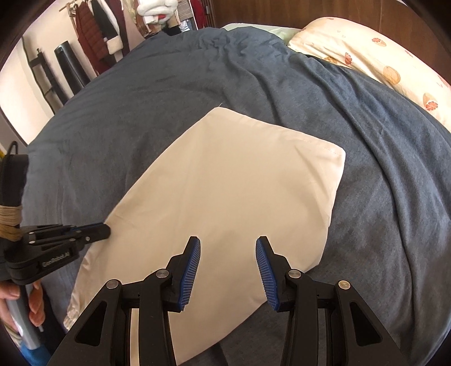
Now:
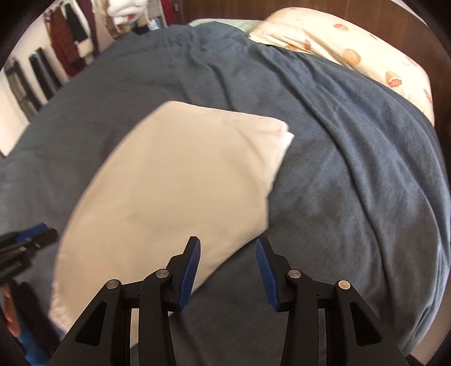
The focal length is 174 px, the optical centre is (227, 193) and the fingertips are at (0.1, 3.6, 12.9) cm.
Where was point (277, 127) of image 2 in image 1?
[337, 154]
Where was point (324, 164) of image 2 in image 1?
[372, 194]
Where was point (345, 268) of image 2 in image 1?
[383, 302]
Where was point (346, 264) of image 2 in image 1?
[384, 299]
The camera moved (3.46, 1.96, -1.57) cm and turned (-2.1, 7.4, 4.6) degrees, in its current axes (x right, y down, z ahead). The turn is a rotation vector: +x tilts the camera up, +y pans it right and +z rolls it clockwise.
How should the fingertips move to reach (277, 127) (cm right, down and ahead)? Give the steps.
Same point in image 1: (337, 154)
Lens distortion: too large to triangulate
Depth by eye: about 22.2 cm
Right of the camera: about 6.9 cm
Down from the camera: about -9.2 cm
Offset = (right, down, depth) - fingertips = (6.9, -9.2, 22.2) - (0.1, 3.6, 12.9) = (6.8, -12.8, 9.3) cm
Would the fingertips close on that exact spot? no
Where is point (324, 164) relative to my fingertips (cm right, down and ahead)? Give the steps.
Same point in image 1: (372, 194)
Lens distortion: too large to triangulate
Depth by eye: about 20.3 cm
Right of the camera: about 12.8 cm
Down from the camera: about -3.9 cm
Offset = (right, down, depth) - fingertips = (12.8, -3.9, 20.3) - (0.1, 3.6, 12.9) = (12.7, -7.5, 7.4) cm
Would the fingertips close on that exact spot? no
